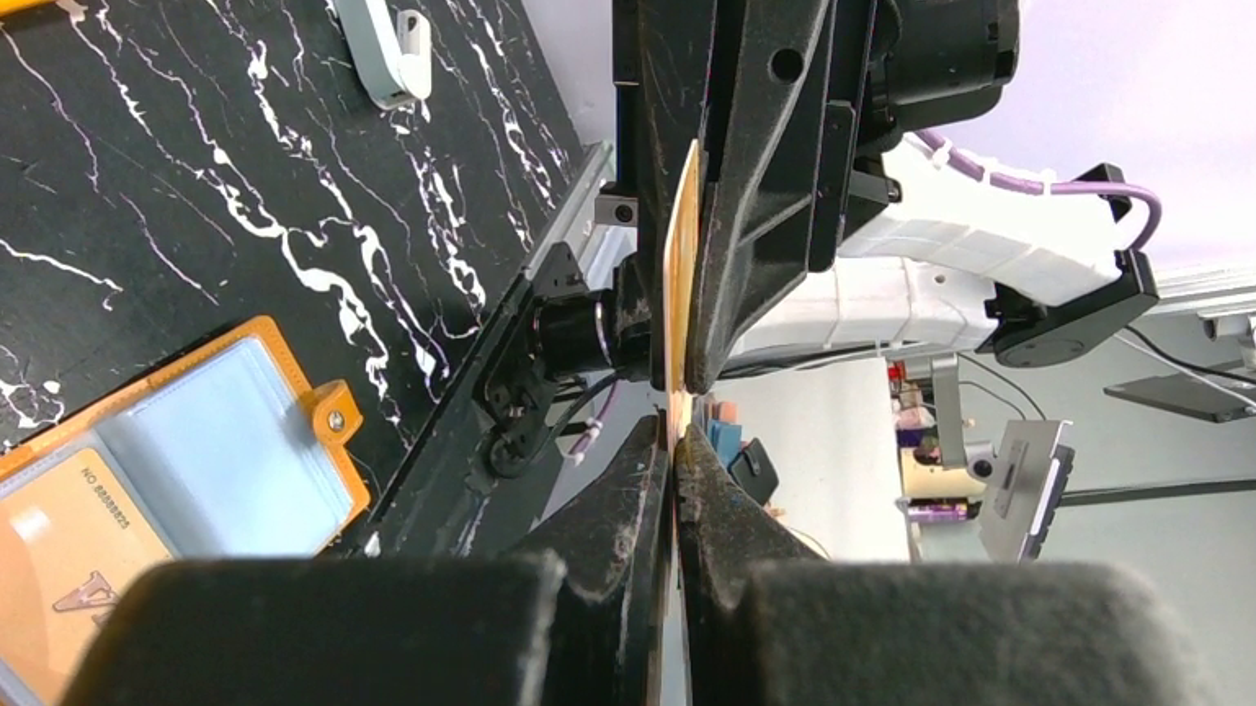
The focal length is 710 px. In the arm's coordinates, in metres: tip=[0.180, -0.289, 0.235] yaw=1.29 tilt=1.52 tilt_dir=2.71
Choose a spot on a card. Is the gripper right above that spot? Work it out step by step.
Card: at (79, 540)
Going straight down, the gripper lands: left of the image
Offset right in the image: about 0.023 m
Offset up in the image: about 0.000 m
Image right, in the arm's axes = (cos(yaw), sin(yaw)) = (cos(1.29), sin(1.29)) = (0.277, 0.961)
Image up, in the arm's axes = (-sin(yaw), cos(yaw)) = (-0.961, 0.277)
Move = offset right * image right + offset up * image up = 0.023 * (0.277, 0.961) + 0.000 * (-0.961, 0.277) = (0.006, 0.022) m
Goal = tip + move = (0.180, -0.289) + (0.006, 0.022) = (0.186, -0.267) m
Distance to move = sqrt(0.006^2 + 0.022^2) = 0.023 m
Lined up (within 0.02 m)? 0.023 >= 0.02, so no
